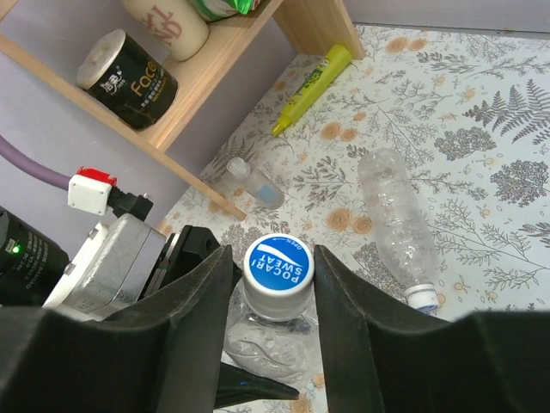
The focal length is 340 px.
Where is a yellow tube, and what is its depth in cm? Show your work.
Location: (312, 89)
Endpoints: (272, 131), (346, 49)
Apparent span = √((346 − 272)² + (131 − 49)²) = 110 px
Physical span ≈ 20.9 cm
Distance from the camera = focal length × physical span ÷ apparent span = 340 × 20.9 ÷ 110 = 64.6 cm
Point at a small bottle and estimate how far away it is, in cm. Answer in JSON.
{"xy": [255, 183], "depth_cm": 53.7}
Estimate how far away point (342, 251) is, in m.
0.480
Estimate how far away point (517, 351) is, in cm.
3.2
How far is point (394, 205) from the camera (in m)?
0.415
